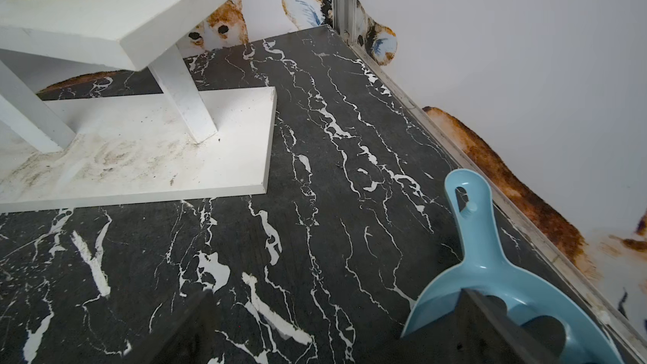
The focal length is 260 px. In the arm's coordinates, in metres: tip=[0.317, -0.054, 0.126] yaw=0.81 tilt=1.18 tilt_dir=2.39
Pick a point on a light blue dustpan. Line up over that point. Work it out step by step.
Light blue dustpan: pixel (483, 272)
Where the gripper would land: (342, 349)
Error right in the image ≈ 0.106 m
Error up in the image ≈ 0.041 m
Image right, in the arm's axes = (cos(yaw), sin(yaw)) = (cos(0.81), sin(0.81)) = (0.689, 0.724)
Image up, in the arm's axes = (-sin(yaw), cos(yaw)) = (-0.724, 0.689)
Move = error right × image right + error up × image up = 0.106 × (0.689, 0.724) + 0.041 × (-0.724, 0.689) = (0.043, 0.105) m
Goal = tip + move = (0.317, -0.054) + (0.043, 0.105) = (0.360, 0.051) m
Length of the move = √(0.043² + 0.105²) = 0.113 m
Lined up to begin with (within 0.02 m)? 0.113 ≥ 0.02, so no
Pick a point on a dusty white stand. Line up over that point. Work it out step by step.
Dusty white stand: pixel (120, 24)
Where the gripper would land: (342, 349)
Error right in the image ≈ -0.112 m
Error up in the image ≈ 0.110 m
Image right, in the arm's axes = (cos(yaw), sin(yaw)) = (cos(0.81), sin(0.81)) = (0.689, 0.724)
Image up, in the arm's axes = (-sin(yaw), cos(yaw)) = (-0.724, 0.689)
Move = error right × image right + error up × image up = -0.112 × (0.689, 0.724) + 0.110 × (-0.724, 0.689) = (-0.157, -0.005) m
Goal = tip + move = (0.317, -0.054) + (-0.157, -0.005) = (0.160, -0.059) m
Length of the move = √((-0.157)² + (-0.005)²) = 0.157 m
Lined up to begin with (within 0.02 m)? 0.157 ≥ 0.02, so no
